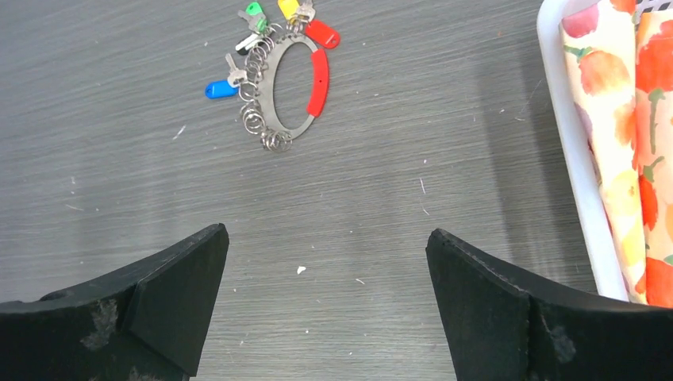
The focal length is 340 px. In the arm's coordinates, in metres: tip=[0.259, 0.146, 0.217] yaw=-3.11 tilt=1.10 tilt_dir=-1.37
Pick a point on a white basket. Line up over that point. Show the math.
White basket: at (582, 184)
Where the gripper would land: (392, 252)
Error right in the picture ≈ 0.134 m
Error up in the picture ≈ 0.037 m
Picture right, in the arm's axes = (cos(yaw), sin(yaw)) = (cos(-3.11), sin(-3.11)) = (-1.000, -0.032)
Picture up, in the arm's axes = (-sin(yaw), cos(yaw)) = (0.032, -1.000)
Move = error right * picture right + error up * picture up = 0.134 * (-1.000, -0.032) + 0.037 * (0.032, -1.000) = (-0.133, -0.041) m
Target = tip + move = (0.259, 0.146) + (-0.133, -0.041) = (0.126, 0.105) m
Distance to move = sqrt((-0.133)^2 + (-0.041)^2) = 0.139 m
Lined up to begin with (within 0.02 m)? 0.139 >= 0.02, so no
